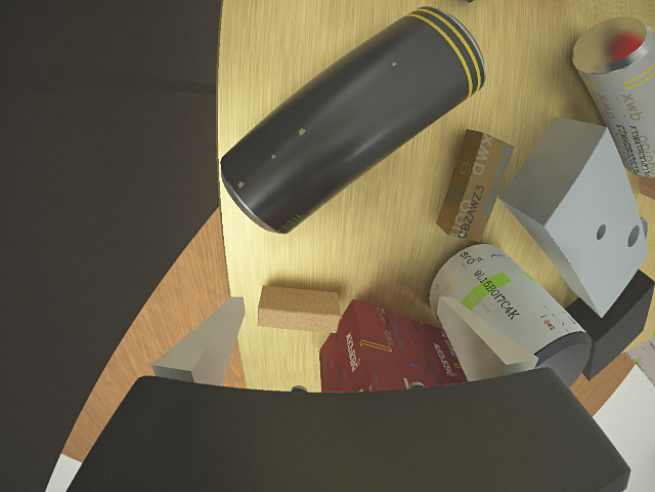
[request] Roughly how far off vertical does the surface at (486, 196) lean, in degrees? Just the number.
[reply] 90
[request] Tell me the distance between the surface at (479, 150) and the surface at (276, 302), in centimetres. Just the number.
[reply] 16
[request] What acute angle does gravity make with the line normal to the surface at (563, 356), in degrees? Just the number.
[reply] 0
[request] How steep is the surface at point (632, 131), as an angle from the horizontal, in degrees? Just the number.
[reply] 73
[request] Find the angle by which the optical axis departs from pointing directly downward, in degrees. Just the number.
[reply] 26
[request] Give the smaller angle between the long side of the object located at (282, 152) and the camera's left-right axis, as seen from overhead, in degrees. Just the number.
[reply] 39
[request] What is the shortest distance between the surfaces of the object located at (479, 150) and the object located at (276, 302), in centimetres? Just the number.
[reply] 8
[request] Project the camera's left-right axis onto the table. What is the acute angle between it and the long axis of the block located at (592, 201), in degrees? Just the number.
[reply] 35
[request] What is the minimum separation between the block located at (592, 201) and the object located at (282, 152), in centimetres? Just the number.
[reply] 8
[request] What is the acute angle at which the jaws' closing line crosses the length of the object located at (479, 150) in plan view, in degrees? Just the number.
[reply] 78
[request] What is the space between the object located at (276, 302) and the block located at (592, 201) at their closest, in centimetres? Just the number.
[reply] 14
